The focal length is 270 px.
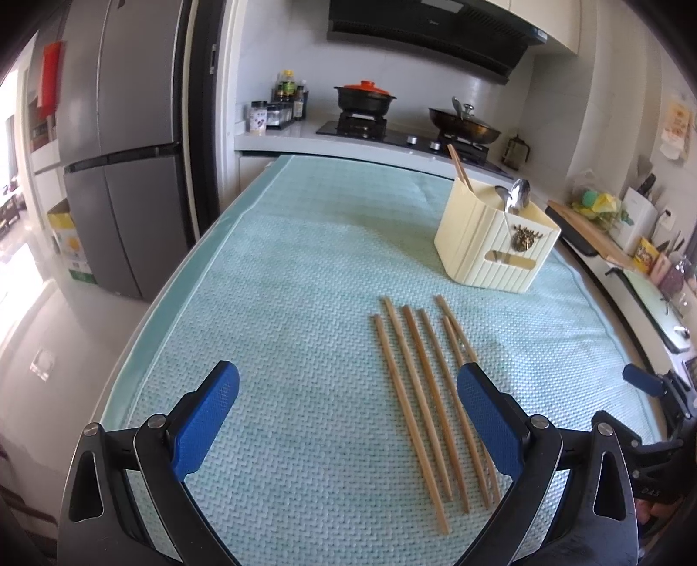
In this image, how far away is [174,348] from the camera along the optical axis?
220 millimetres

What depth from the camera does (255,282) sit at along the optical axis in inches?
12.13

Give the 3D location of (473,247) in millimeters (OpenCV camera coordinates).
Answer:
(165, -54, 321)

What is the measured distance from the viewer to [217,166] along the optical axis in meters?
0.689

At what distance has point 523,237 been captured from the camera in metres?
0.296

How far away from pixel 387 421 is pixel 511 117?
1541 millimetres

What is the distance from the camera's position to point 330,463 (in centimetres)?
17.0

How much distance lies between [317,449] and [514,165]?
145.9cm

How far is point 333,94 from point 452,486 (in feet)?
4.589

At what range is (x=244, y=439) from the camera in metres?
0.173

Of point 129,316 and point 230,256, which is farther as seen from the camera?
point 129,316

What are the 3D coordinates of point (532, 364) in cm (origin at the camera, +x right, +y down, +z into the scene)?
(23.0, 9.4, 26.4)

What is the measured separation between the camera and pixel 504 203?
359mm

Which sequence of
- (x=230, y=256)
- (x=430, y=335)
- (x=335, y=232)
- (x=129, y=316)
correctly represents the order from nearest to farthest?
(x=430, y=335)
(x=230, y=256)
(x=335, y=232)
(x=129, y=316)

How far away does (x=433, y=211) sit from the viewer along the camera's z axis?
553 millimetres

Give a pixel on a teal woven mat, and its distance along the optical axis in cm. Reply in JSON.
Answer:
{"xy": [283, 283], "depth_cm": 31.3}

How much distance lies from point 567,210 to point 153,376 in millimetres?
1027

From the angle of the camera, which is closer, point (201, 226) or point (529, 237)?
point (529, 237)
